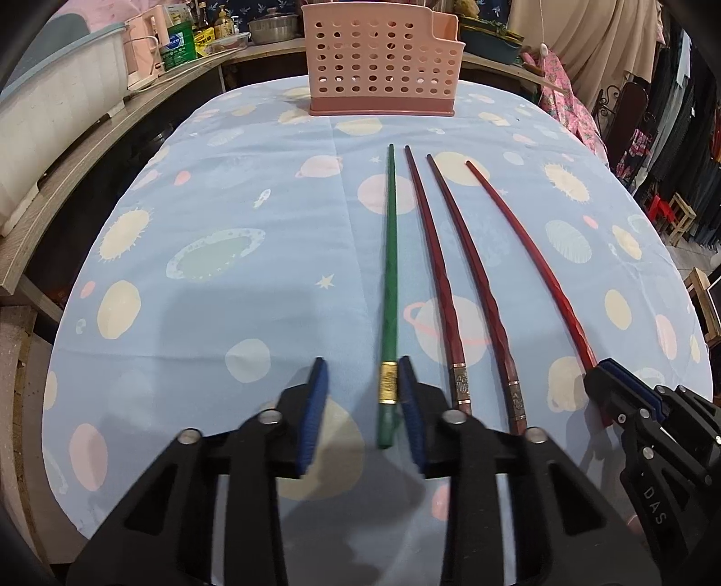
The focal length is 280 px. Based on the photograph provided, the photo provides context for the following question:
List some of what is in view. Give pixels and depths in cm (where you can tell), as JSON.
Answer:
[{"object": "green chopstick", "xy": [389, 253], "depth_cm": 16.5}, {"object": "bright red chopstick", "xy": [546, 273], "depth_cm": 15.7}, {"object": "light blue planet-print cloth", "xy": [253, 226], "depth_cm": 17.7}, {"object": "wooden shelf", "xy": [90, 149]}, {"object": "pink perforated utensil basket", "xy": [380, 59], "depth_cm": 22.3}]

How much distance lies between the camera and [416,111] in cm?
28.2

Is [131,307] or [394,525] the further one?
[131,307]

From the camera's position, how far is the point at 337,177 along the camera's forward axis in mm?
205

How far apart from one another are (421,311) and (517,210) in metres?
0.131

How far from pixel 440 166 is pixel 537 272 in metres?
0.123

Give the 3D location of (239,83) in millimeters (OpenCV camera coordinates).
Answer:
(-407, -694, 660)

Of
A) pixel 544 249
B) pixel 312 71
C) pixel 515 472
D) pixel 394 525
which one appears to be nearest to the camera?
pixel 515 472

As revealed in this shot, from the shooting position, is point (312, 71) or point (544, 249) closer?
point (544, 249)

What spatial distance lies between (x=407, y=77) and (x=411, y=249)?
0.236 metres

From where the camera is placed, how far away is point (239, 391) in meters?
0.120

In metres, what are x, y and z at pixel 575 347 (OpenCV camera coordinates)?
(0.131, 0.034, 0.131)

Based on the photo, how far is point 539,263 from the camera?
162 millimetres

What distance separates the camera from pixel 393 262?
161mm

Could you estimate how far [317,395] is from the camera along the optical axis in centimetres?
9.6

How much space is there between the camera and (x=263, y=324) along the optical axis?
0.139 metres

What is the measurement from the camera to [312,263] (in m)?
0.160

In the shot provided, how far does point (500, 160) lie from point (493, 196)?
2.90 inches
